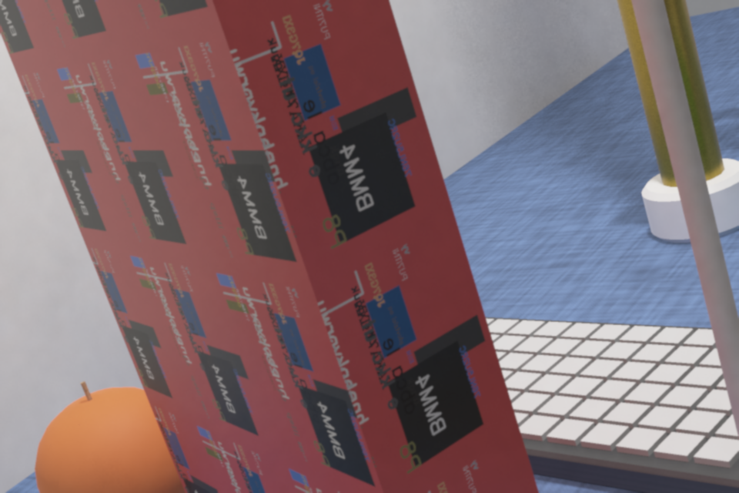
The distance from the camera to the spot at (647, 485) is 48.8 cm.
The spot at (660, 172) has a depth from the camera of 76.4 cm.
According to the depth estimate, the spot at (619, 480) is 49.8 cm from the camera.
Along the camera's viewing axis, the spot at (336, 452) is 37.0 cm out.
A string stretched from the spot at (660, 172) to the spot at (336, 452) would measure 45.8 cm.
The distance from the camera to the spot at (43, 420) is 74.0 cm.
